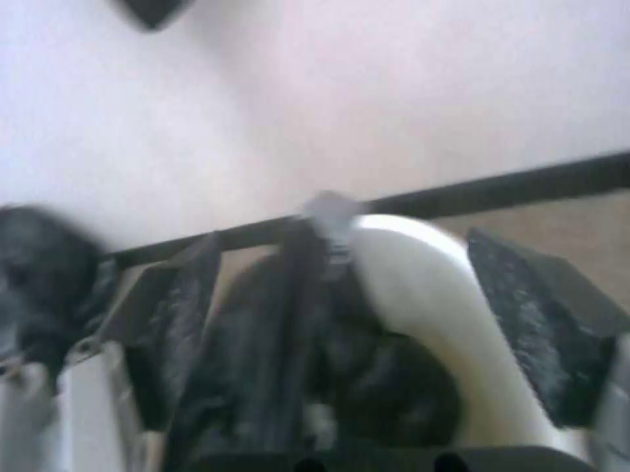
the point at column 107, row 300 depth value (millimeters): 730
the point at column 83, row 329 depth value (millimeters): 688
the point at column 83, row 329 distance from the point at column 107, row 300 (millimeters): 63
